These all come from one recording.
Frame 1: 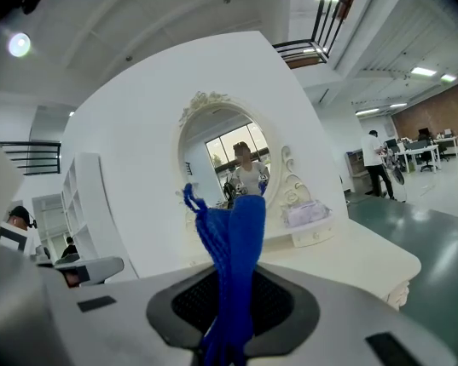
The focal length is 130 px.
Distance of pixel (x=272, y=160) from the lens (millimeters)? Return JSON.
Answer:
{"answer_mm": 532}
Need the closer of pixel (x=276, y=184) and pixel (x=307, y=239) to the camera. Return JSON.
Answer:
{"answer": "pixel (x=307, y=239)"}
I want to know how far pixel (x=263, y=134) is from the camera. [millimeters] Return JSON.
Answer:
{"answer_mm": 538}
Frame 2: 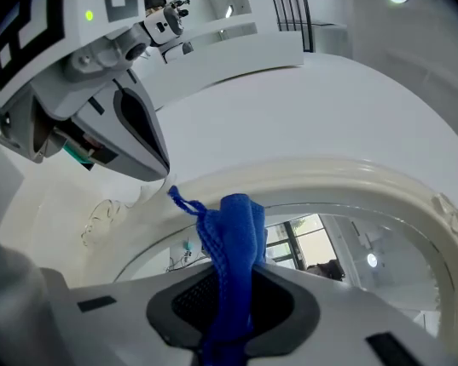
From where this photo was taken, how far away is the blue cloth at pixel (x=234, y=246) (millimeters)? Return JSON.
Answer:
{"answer_mm": 82}
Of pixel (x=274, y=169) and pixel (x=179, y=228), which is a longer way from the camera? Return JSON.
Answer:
{"answer": "pixel (x=179, y=228)"}
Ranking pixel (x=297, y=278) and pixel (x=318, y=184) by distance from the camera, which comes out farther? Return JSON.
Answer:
{"answer": "pixel (x=318, y=184)"}
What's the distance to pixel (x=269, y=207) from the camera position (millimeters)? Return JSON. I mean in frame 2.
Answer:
{"answer_mm": 136}
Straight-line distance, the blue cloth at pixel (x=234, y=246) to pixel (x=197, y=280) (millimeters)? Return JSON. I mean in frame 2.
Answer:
{"answer_mm": 32}
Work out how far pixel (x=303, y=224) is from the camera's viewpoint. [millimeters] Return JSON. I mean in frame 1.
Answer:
{"answer_mm": 412}
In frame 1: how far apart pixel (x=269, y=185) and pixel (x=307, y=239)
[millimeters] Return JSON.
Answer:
{"answer_mm": 270}
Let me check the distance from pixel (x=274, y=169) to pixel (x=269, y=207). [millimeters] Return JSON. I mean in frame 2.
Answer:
{"answer_mm": 42}
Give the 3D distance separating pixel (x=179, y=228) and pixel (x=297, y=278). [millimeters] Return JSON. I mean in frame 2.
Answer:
{"answer_mm": 146}
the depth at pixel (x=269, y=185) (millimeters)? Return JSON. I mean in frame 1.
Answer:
{"answer_mm": 542}
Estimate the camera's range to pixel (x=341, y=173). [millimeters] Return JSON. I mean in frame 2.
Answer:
{"answer_mm": 102}
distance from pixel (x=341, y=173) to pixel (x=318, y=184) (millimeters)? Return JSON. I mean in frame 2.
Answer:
{"answer_mm": 30}
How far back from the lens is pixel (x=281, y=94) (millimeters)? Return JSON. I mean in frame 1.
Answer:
{"answer_mm": 534}
